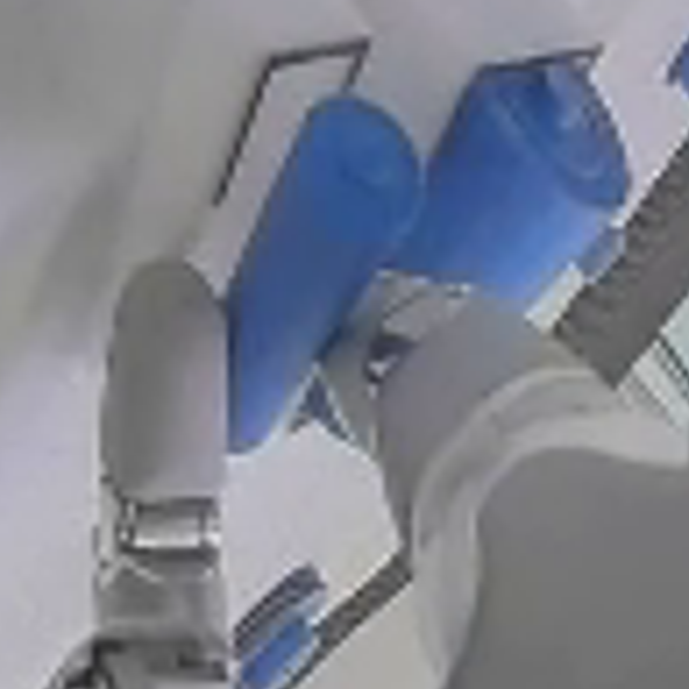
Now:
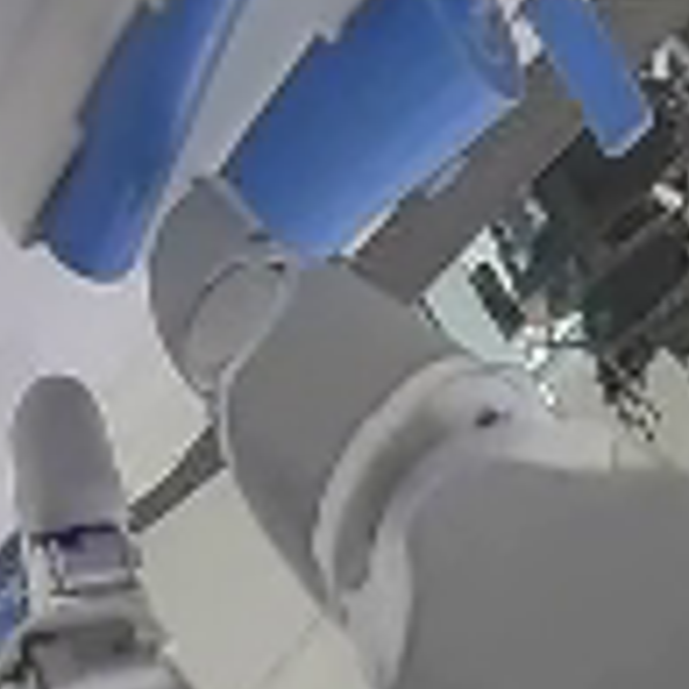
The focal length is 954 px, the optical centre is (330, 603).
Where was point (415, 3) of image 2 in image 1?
[493, 134]
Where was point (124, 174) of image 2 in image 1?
moved
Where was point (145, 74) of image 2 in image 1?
moved
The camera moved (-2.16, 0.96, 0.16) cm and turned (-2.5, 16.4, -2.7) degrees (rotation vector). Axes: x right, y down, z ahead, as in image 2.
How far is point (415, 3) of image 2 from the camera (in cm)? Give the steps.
Match in image 1: (493, 134)
Lens distortion: too large to triangulate
Depth by eye ≈ 11.9 cm
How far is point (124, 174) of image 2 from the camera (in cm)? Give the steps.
Match in image 1: it moved, so can't triangulate
Depth by eye ≈ 11.1 cm
